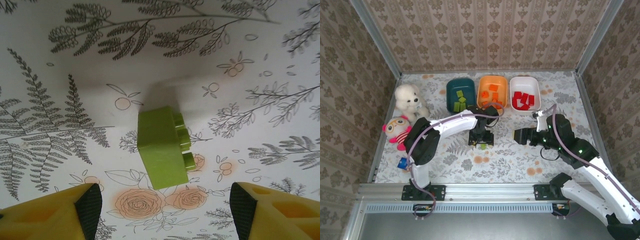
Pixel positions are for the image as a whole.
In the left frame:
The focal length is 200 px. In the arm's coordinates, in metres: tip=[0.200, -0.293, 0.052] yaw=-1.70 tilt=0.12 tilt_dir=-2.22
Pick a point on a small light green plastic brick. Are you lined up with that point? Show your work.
Small light green plastic brick: at (160, 147)
Going straight down, the gripper lands at: (163, 180)
Error right in the image ≈ -0.001 m
Error up in the image ≈ 0.022 m
Image right, in the arm's axes = (cos(yaw), sin(yaw)) = (cos(-1.70), sin(-1.70)) = (-0.129, -0.992)
Image up, in the arm's axes = (-sin(yaw), cos(yaw)) = (0.992, -0.129)
Move = error right * image right + error up * image up = -0.001 * (-0.129, -0.992) + 0.022 * (0.992, -0.129) = (0.022, -0.002) m
New position = tip + move = (0.200, -0.293) + (0.022, -0.002) = (0.222, -0.295) m
Distance to move = sqrt(0.022^2 + (-0.002)^2) = 0.022 m
Lined up (within 0.02 m)? 0.022 >= 0.02, so no
